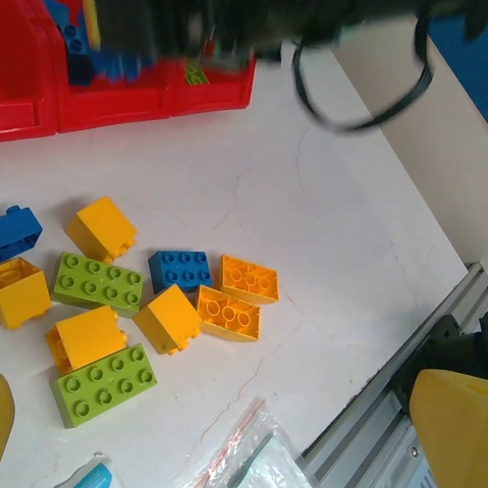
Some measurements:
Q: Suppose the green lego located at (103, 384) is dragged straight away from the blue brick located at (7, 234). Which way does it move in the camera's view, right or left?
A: right
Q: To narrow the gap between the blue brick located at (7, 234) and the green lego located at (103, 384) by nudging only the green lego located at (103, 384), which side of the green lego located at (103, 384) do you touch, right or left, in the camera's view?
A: right
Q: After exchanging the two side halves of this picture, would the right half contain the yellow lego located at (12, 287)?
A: yes
